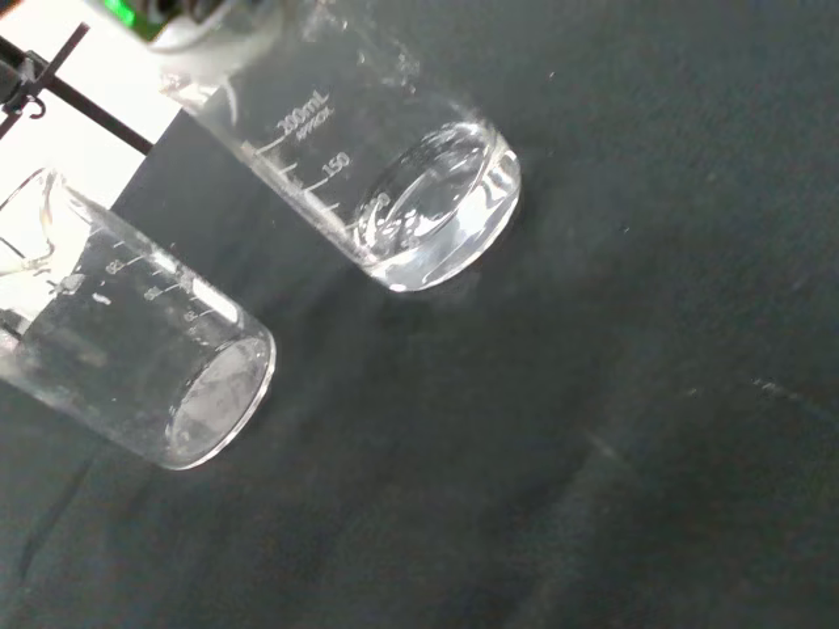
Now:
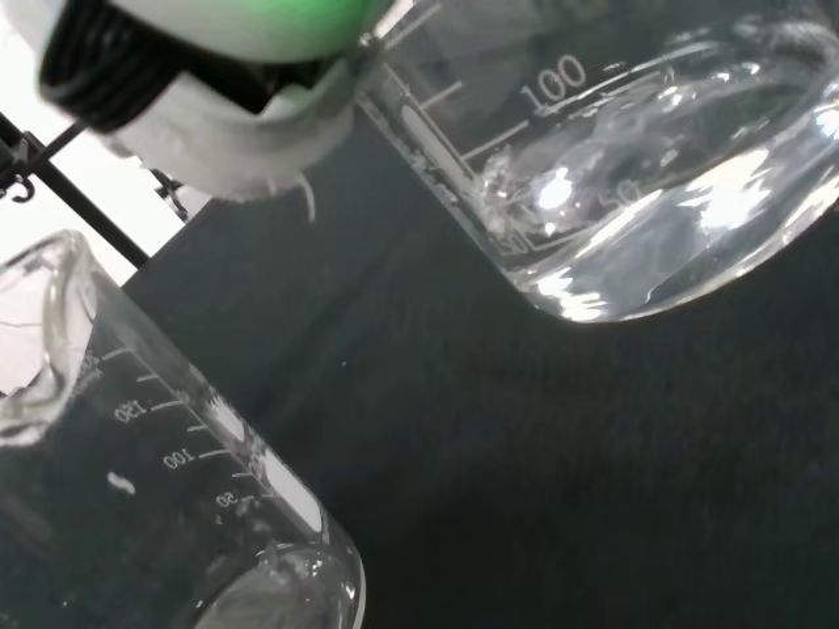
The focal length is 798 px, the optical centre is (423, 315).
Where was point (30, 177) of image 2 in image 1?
[40, 95]
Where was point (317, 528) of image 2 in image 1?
[245, 323]
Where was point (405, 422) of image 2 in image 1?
[313, 256]
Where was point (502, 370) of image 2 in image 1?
hidden
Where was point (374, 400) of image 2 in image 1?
[296, 244]
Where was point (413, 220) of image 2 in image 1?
hidden
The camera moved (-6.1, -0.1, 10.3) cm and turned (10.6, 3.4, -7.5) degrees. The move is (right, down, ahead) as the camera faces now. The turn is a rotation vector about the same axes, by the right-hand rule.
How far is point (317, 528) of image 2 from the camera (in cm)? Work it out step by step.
Match in image 1: (245, 323)
Lens distortion: small
Without the rotation = (245, 323) rotated by (-10.6, -3.4, 7.5) degrees = (182, 446)
Parallax in x = 182 − 317 = -135 px
Pixels from centre = 182 − 423 = -241 px
Depth = (focal length × move right − pixels from centre × move ahead) / parallax = (798 × (-6.1) − (-241) × 10.3) / (-135) = (-4867.8 − (-2482.3)) / (-135) = -2385.5 / (-135) = 17.7 cm
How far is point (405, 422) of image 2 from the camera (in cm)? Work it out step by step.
Match in image 1: (313, 256)
Lens distortion: small
Without the rotation = (313, 256) rotated by (-10.6, -3.4, 7.5) degrees = (263, 387)
Parallax in x = 263 − 405 = -142 px
Pixels from centre = 263 − 423 = -160 px
Depth = (focal length × move right − pixels from centre × move ahead) / parallax = (798 × (-6.1) − (-160) × 10.3) / (-142) = (-4867.8 − (-1648)) / (-142) = -3219.8 / (-142) = 22.7 cm
